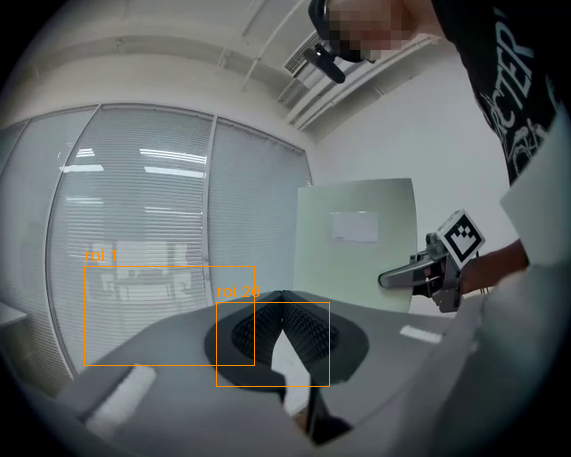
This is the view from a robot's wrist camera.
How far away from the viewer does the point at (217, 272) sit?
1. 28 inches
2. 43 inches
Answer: 1
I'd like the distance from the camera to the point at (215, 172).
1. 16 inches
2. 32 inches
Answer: 2
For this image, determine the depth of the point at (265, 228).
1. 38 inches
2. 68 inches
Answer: 1
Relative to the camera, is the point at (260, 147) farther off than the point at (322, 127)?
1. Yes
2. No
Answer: 2
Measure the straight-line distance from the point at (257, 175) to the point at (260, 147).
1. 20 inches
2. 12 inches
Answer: 2
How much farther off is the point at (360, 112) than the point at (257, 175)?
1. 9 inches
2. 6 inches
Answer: 1
